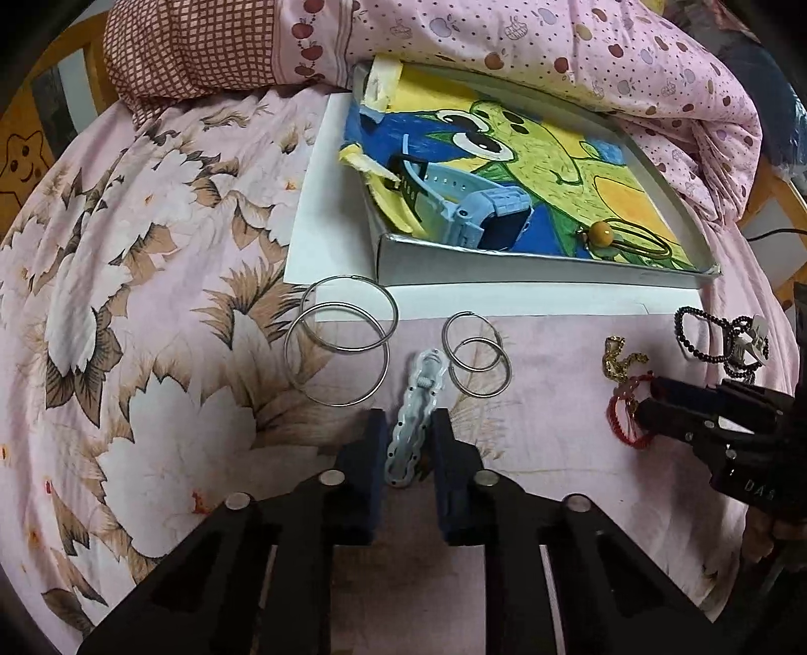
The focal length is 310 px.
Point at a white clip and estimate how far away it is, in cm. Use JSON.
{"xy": [429, 367], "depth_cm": 12.8}
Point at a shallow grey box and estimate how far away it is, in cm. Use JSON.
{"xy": [404, 260], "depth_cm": 13.0}
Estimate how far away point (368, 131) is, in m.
0.185
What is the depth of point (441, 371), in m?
0.130
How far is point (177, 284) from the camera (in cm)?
12.3
